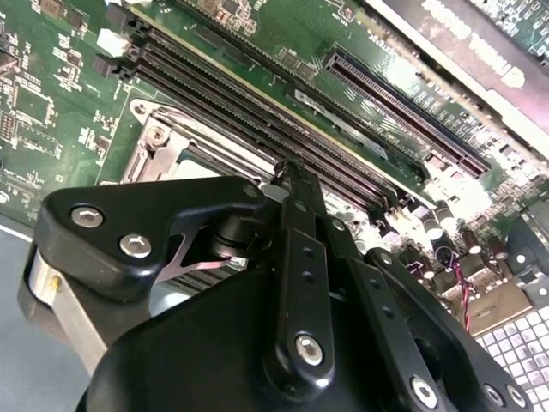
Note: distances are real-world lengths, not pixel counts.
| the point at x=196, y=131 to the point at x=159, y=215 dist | 8 centimeters |
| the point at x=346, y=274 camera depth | 10 centimeters |
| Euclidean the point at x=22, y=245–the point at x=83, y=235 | 18 centimeters |
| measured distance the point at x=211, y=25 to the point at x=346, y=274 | 10 centimeters |
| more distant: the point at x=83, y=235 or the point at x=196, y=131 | the point at x=196, y=131 |
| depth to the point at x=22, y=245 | 21 centimeters |
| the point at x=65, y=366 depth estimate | 18 centimeters |
